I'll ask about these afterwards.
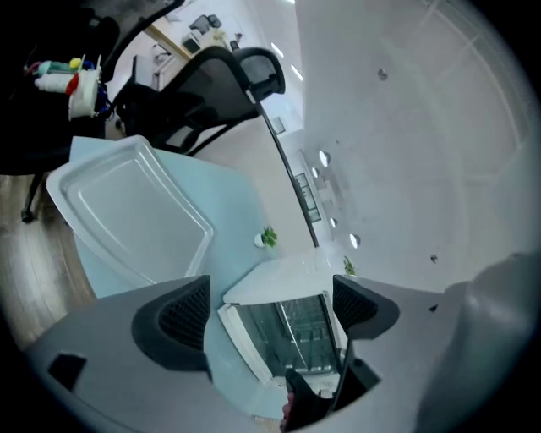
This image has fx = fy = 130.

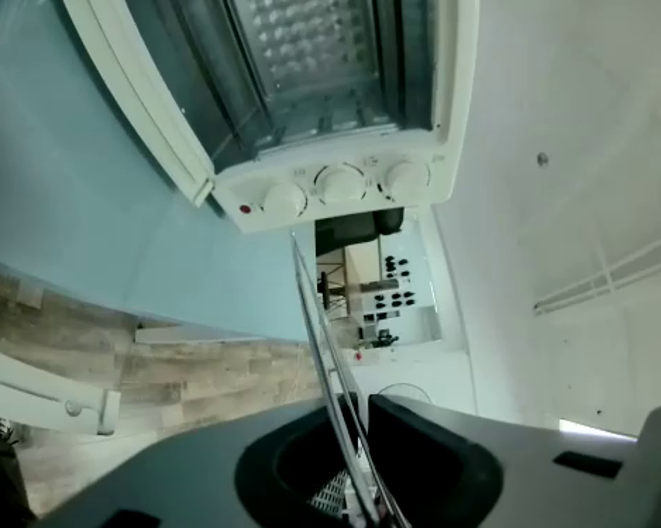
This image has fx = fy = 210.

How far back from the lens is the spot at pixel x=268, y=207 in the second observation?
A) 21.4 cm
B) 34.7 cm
A)
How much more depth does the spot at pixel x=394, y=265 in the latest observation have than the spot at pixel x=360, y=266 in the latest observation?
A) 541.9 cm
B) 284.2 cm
B)
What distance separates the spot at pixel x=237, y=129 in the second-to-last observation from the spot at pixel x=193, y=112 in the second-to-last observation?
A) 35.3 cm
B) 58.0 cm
A)
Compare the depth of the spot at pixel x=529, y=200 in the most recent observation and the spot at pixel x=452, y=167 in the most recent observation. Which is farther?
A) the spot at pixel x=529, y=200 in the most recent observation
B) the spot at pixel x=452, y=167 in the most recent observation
A)
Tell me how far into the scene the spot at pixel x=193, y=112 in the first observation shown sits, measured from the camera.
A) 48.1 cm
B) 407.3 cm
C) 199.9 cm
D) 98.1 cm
A)
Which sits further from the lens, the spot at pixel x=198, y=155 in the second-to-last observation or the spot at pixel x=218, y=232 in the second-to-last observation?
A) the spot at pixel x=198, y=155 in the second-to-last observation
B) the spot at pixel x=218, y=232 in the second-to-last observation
A)
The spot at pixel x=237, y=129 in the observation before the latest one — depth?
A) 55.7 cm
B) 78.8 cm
B)
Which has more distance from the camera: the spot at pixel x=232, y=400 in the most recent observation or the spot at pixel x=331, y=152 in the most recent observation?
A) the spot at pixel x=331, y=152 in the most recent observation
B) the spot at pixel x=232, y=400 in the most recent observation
B)
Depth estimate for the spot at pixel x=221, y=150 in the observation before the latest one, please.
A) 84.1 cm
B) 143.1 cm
A)
